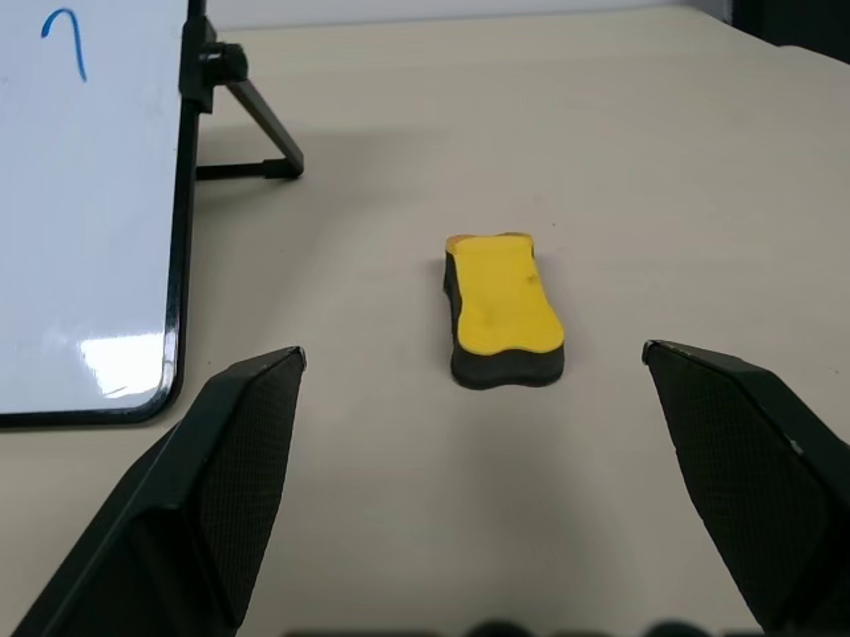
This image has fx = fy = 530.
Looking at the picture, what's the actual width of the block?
approximately 3.5 centimetres

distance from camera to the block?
approximately 18.1 centimetres

